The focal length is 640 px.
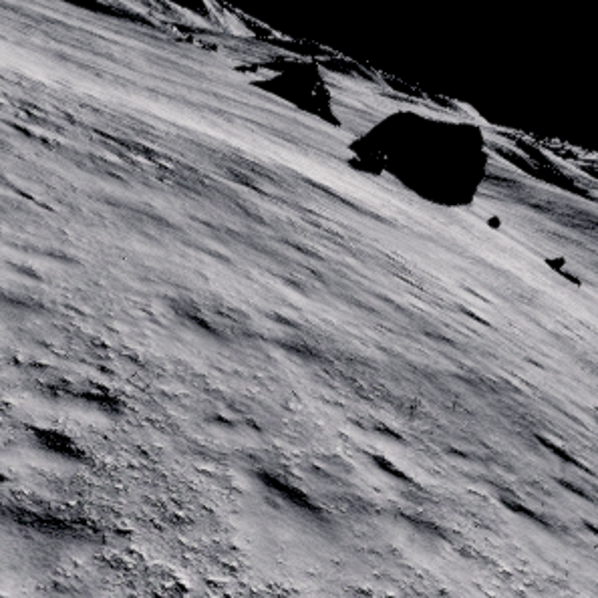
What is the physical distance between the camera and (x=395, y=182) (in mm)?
47424

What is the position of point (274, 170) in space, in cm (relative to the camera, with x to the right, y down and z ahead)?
(-81, -500, 2772)

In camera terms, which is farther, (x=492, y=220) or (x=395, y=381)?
(x=492, y=220)

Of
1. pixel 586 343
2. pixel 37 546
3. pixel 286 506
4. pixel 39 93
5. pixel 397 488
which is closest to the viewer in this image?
pixel 37 546

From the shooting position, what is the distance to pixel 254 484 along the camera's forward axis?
6.97 meters

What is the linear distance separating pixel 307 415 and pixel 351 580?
3057 mm

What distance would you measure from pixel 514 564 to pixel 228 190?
15026 millimetres

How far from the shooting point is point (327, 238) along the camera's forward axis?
1943 centimetres

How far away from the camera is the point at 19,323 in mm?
8423

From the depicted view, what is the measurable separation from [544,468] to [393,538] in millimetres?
5057

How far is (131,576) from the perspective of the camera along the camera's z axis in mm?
5199

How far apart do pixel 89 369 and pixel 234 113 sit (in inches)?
1681

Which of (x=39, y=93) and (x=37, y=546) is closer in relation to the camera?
(x=37, y=546)

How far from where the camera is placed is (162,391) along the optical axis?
8098 mm

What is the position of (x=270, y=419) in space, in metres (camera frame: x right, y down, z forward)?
(-0.35, 1.61, 8.37)

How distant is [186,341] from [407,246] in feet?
49.0

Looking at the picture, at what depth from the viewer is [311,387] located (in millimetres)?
9712

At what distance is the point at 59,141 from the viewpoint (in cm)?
1805

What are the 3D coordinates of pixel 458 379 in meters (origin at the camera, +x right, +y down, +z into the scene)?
(3.23, 1.64, 12.62)

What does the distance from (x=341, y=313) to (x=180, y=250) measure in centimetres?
346

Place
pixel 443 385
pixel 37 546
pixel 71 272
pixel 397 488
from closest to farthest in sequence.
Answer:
pixel 37 546, pixel 397 488, pixel 71 272, pixel 443 385

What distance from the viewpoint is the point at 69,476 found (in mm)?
6105
